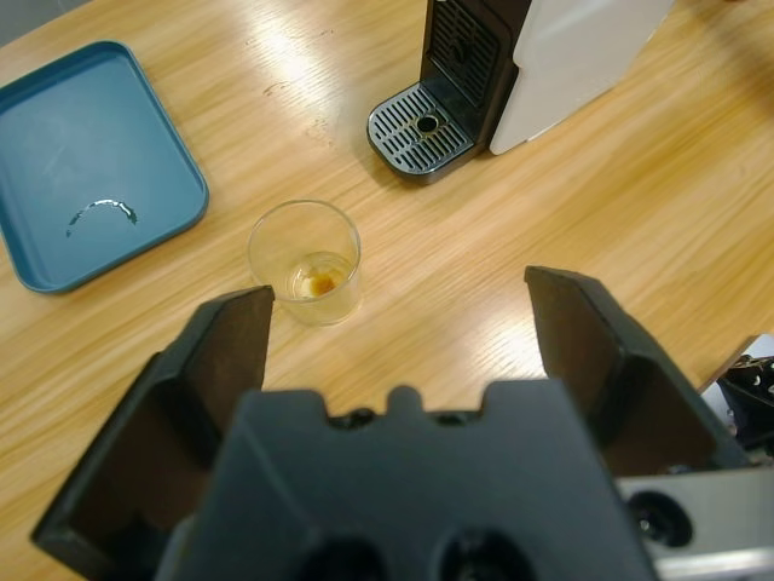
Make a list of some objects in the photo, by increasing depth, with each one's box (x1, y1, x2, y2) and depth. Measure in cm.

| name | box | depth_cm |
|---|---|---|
| black coffee machine | [368, 0, 672, 184] | 25.4 |
| clear glass cup | [248, 200, 362, 326] | 30.3 |
| blue tray | [0, 41, 208, 293] | 32.3 |

